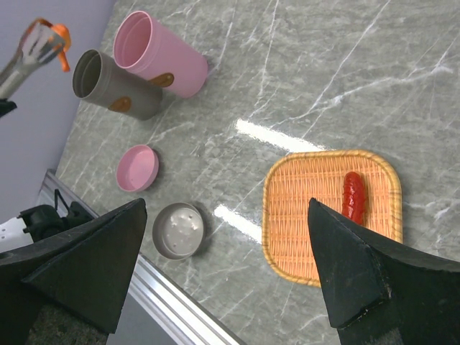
How far do the fingertips need to slide left or right to match up with the orange tray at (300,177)? [meters] A rough figure will do. Leave out the unit. Count right as positive. 0.11
Side of the pink cup at (147,49) with respect to the end effector: left or right? left
Determine the axial distance between the fingertips and the orange tray. [meters] A rough figure will do. Leave out the unit. 0.20
Where along the depth axis is the pink cup at (147,49), counting from the camera? [meters] A rough figure will do. Leave out the unit. 0.47
